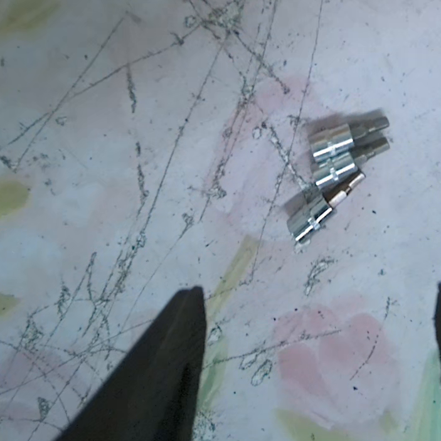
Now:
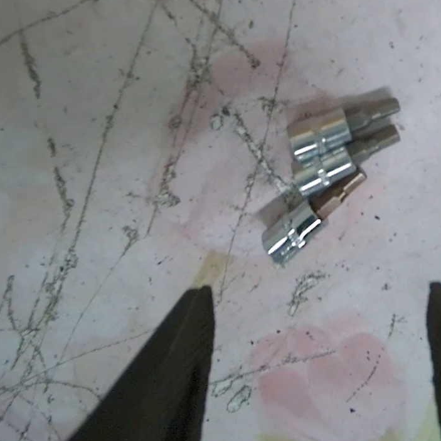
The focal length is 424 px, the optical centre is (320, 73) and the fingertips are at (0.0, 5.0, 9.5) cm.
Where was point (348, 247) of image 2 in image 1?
[352, 236]
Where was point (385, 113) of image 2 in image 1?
[379, 127]
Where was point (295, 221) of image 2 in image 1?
[312, 212]
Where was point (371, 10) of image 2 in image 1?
[368, 54]
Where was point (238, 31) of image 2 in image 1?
[275, 67]
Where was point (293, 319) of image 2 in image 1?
[308, 299]
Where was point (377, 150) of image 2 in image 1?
[373, 155]
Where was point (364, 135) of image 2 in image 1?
[363, 144]
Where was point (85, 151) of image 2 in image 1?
[161, 153]
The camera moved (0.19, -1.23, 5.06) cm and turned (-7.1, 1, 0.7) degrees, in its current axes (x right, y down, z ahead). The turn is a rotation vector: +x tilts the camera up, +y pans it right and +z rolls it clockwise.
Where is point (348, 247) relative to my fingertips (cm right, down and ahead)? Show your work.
Match in image 1: (352, 236)
Lens distortion: small
Without the rotation = (352, 236) rotated by (7.1, -1, -0.7) degrees = (345, 178)
Parallax in y = 178 - 247 = -69 px
Pixels from centre = 178 - 73 = 105 px
Depth = (focal length × move down - pixels from centre × move ahead) / parallax = (424 × (-1.23) - 105 × 5.06) / (-69) = (-521.52 - 531.3) / (-69) = -1052.82 / (-69) = 15.3 cm
Right of the camera ≈ 1.0 cm
Down from the camera ≈ 5.8 cm
From the fingertips = (right, down, depth) - fingertips = (1.0, 5.8, 15.3) - (0.0, 5.0, 9.5) = (1.0, 0.8, 5.8) cm
Would closing now pinch that exact spot? no
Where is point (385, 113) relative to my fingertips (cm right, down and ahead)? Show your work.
Match in image 1: (379, 127)
Lens distortion: small
Without the rotation = (379, 127) rotated by (7.1, -1, -0.7) degrees = (371, 73)
Parallax in y = 73 - 113 = -40 px
Pixels from centre = 73 - 73 = 0 px
Depth = (focal length × move down - pixels from centre × move ahead) / parallax = (424 × (-1.23) - 0 × 5.06) / (-40) = (-521.52 - 0) / (-40) = -521.52 / (-40) = 13.0 cm
Right of the camera = (x - centre x) × depth / focal length = (385 - 320) × 13.0 / 424 = 2.0 cm
Down from the camera = (y - centre y) × depth / focal length = (113 - 73) × 13.0 / 424 = 1.2 cm
From the fingertips = (right, down, depth) - fingertips = (2.0, 1.2, 13.0) - (0.0, 5.0, 9.5) = (2.0, -3.8, 3.5) cm
Would closing now pinch that exact spot? no
